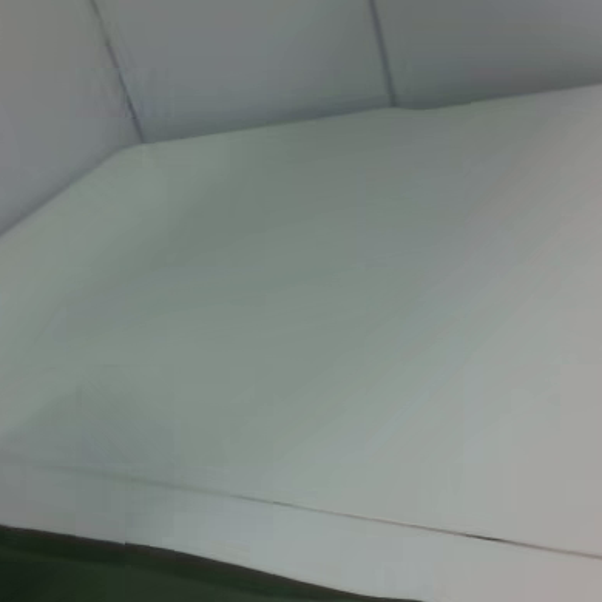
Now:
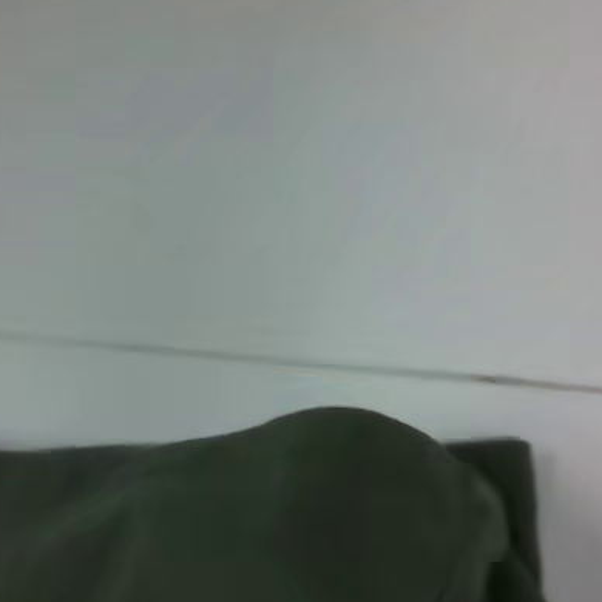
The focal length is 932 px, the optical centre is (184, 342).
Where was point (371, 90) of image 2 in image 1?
[442, 320]
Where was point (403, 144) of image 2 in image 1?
[455, 358]
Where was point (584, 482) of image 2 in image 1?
[519, 596]
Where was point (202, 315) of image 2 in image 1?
[275, 465]
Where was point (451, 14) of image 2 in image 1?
[518, 270]
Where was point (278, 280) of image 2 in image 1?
[336, 445]
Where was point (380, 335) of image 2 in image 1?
[400, 487]
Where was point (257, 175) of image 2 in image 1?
[341, 373]
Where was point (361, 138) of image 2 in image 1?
[425, 352]
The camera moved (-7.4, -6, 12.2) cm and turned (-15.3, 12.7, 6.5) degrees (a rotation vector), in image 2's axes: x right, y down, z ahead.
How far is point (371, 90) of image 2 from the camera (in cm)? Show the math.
Same point in image 1: (442, 320)
Lens distortion: small
With the camera's turn undone = (442, 320) rotated by (15.3, -12.7, -6.5) degrees = (217, 50)
Parallax in x = 217 - 371 = -154 px
Pixels from centre = 217 - 184 = 33 px
Depth = (focal length * move right - pixels from centre * move ahead) / parallax = (932 * (-7.4) - 33 * 12.2) / (-154) = (-6896.8 - 402.6) / (-154) = -7299.4 / (-154) = 47.4 cm
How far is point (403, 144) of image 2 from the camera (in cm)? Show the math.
Same point in image 1: (455, 358)
Lens distortion: small
With the camera's turn undone = (455, 358) rotated by (15.3, -12.7, -6.5) degrees = (232, 89)
Parallax in x = 232 - 403 = -171 px
Pixels from centre = 232 - 184 = 48 px
Depth = (focal length * move right - pixels from centre * move ahead) / parallax = (932 * (-7.4) - 48 * 12.2) / (-171) = (-6896.8 - 585.6) / (-171) = -7482.4 / (-171) = 43.8 cm
